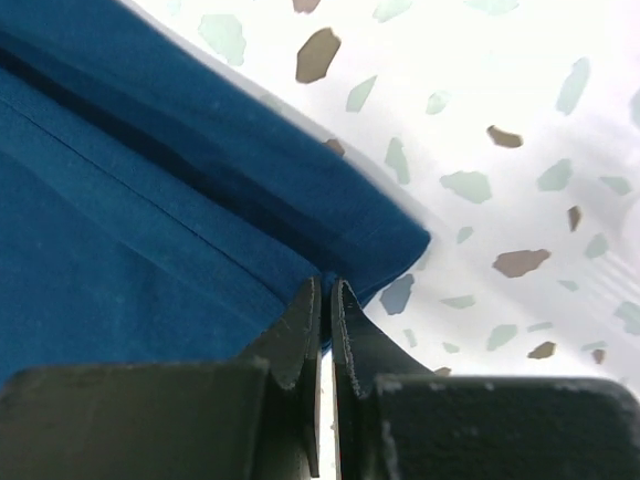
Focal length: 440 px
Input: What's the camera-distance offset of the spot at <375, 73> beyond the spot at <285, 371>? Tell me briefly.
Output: Around 8.1 cm deeper.
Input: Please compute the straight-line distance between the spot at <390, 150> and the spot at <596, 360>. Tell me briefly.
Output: approx 13.9 cm
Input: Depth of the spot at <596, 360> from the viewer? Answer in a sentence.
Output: It's 19.7 cm away.
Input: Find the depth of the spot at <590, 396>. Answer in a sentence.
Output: I'd estimate 3.2 cm.
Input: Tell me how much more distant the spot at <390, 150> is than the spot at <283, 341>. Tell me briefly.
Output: About 7.5 cm.
